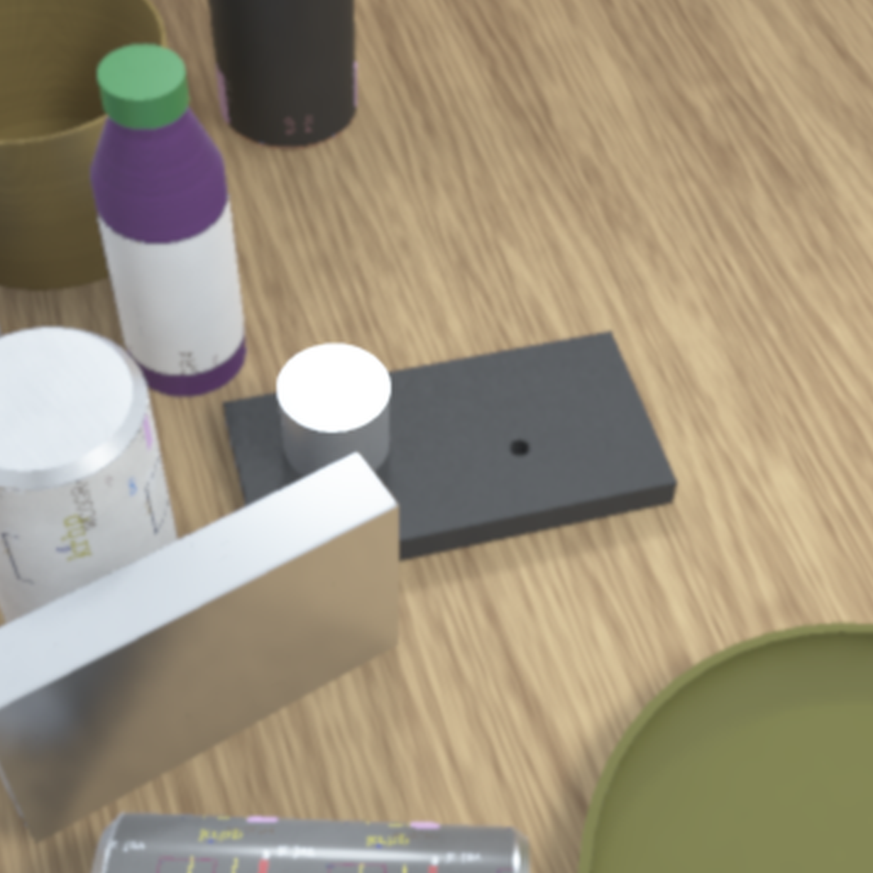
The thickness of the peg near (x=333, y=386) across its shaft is 4 cm.
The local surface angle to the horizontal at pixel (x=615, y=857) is 31°.
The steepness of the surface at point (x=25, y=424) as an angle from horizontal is 0°.
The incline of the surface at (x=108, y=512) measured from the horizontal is 90°.
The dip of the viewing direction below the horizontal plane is 52°.
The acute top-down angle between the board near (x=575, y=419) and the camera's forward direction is 74°.
